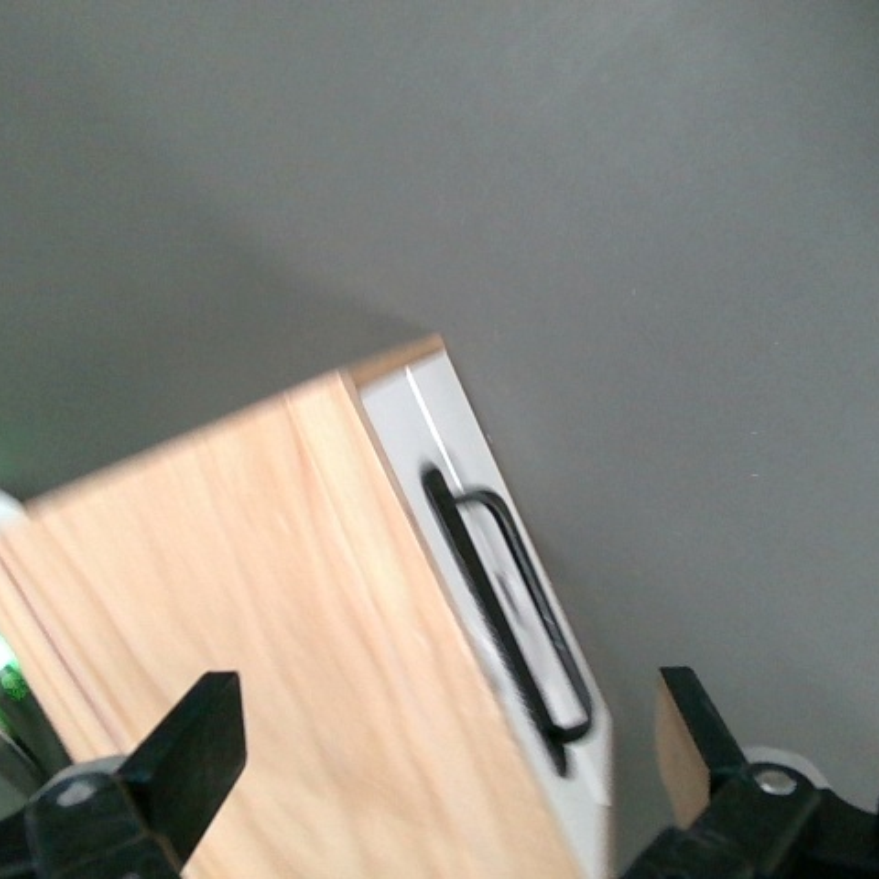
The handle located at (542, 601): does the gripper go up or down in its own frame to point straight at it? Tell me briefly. The gripper should go down.
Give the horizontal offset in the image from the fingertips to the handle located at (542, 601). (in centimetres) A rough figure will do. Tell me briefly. For the handle located at (542, 601): 4cm right.
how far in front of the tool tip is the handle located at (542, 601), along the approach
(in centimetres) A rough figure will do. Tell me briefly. 23cm in the pointing direction.
